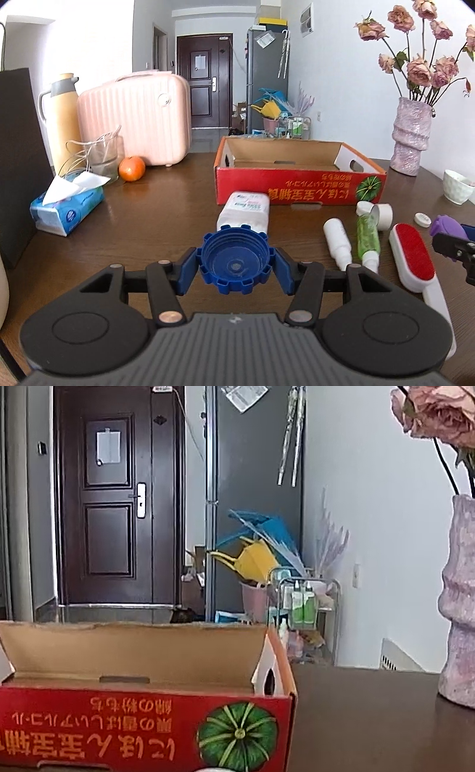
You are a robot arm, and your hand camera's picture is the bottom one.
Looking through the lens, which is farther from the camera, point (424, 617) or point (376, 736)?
point (424, 617)

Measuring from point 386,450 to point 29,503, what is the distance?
320.9 centimetres

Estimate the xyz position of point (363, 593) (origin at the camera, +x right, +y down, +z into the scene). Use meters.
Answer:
(0.441, 0.038, 1.870)

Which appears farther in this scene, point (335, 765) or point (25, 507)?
point (25, 507)

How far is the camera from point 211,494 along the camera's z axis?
123.13 inches

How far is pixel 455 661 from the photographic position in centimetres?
59.8

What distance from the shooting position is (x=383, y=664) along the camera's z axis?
155.5 centimetres

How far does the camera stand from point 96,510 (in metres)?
4.737

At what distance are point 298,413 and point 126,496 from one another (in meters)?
2.174

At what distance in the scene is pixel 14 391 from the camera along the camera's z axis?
12.810ft

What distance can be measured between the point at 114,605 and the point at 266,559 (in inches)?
97.25

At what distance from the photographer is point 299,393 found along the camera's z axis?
301.0 centimetres

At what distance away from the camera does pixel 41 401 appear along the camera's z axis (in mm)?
4402

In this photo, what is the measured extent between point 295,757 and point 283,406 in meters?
2.860

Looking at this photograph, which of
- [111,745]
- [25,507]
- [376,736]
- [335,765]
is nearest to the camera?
[111,745]

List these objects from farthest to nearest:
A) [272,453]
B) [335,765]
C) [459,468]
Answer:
[272,453] → [459,468] → [335,765]

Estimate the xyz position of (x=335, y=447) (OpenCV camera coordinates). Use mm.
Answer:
(438, -591, 2314)

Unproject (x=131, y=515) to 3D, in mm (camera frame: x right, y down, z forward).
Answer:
(-919, -583, 4764)

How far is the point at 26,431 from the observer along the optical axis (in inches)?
157.26

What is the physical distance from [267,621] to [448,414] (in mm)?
2064

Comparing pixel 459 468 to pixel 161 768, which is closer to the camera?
pixel 161 768

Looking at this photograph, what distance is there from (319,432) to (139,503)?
2.460 meters

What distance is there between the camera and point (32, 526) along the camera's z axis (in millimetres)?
4130
